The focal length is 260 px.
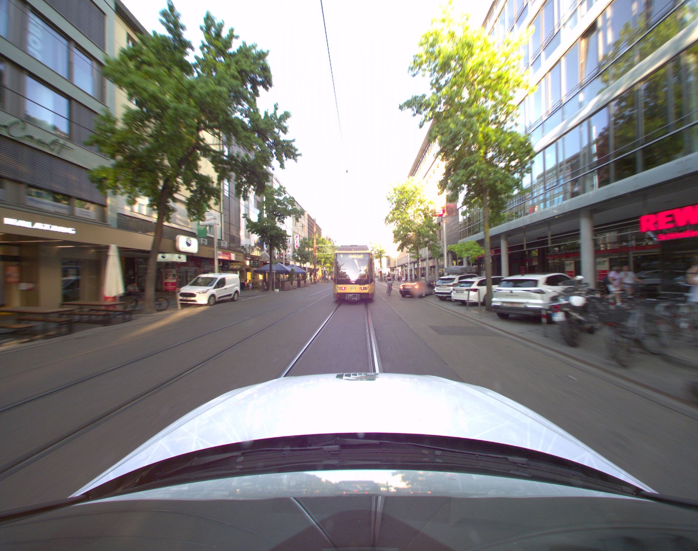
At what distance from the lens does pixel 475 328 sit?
7.91m

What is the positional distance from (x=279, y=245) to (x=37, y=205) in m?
19.6

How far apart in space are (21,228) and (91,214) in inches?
205

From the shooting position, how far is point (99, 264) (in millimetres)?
13736

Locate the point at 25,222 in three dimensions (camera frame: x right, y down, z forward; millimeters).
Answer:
(-10973, -1710, 8741)

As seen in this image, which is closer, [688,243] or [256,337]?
[256,337]

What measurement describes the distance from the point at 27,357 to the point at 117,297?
608 centimetres

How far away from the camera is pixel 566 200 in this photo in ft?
37.6

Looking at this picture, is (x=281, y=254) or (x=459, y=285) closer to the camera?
(x=459, y=285)

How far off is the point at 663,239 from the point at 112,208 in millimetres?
23845

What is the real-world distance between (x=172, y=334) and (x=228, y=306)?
7.04m

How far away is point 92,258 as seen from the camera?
526 inches

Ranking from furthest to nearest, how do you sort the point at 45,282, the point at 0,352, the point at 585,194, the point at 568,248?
the point at 568,248, the point at 45,282, the point at 585,194, the point at 0,352

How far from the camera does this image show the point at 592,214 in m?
11.0

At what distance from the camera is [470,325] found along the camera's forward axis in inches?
328

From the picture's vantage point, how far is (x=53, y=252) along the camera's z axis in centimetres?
1162

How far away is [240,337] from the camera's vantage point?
6.78 m

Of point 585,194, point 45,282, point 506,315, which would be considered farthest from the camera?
point 45,282

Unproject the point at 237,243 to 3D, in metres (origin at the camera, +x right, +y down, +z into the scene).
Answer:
(-12.94, -3.34, 28.96)

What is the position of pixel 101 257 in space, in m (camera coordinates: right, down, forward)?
(-13.29, -0.86, 13.79)

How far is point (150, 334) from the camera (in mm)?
7393

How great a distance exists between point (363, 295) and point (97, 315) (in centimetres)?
1181

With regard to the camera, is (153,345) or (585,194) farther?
(585,194)
